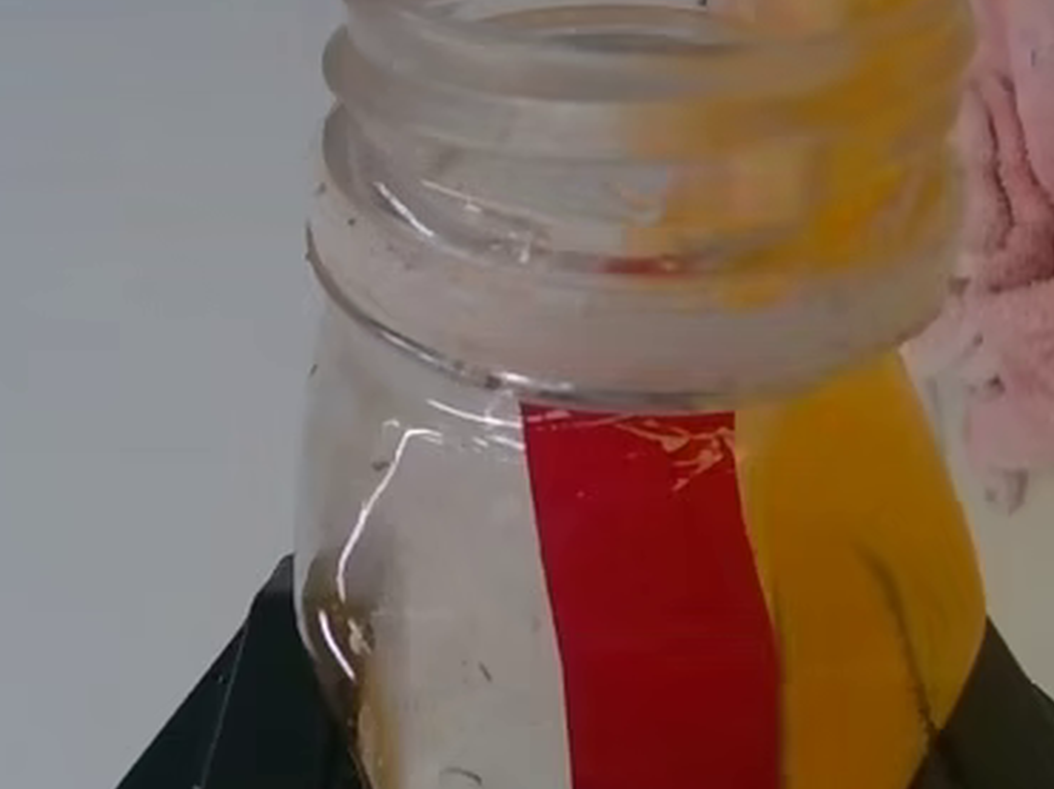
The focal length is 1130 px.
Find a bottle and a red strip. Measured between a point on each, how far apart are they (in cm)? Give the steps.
Bottle: at (639, 571), depth ≈ 6.6 cm
Red strip: at (639, 514), depth ≈ 6.7 cm
Difference across the image ≈ 0.3 cm
Depth difference = 6.7 - 6.6 = 0.1 cm
Straight-line distance = √(difference across the image² + depth difference²) = √(0.3² + 0.1²) = 0.3 cm
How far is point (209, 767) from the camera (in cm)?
6.7
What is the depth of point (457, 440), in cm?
7.1
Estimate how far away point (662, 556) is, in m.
0.07
